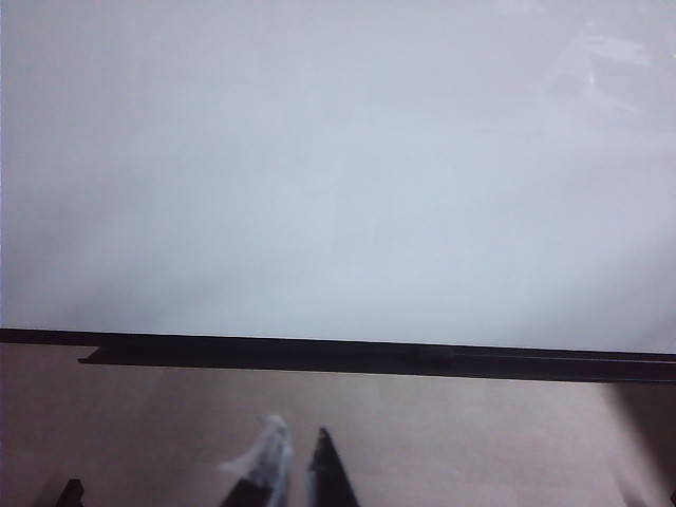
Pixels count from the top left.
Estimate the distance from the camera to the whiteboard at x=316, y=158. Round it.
36 centimeters
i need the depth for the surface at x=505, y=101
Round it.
34 centimeters
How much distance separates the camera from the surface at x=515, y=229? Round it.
39 centimeters
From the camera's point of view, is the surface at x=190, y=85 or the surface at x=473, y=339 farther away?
the surface at x=473, y=339
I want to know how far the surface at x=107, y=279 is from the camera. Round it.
41 centimeters
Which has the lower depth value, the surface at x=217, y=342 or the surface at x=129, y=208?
the surface at x=129, y=208
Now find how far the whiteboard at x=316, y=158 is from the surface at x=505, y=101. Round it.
14 centimeters
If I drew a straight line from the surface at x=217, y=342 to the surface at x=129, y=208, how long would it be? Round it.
14 centimeters
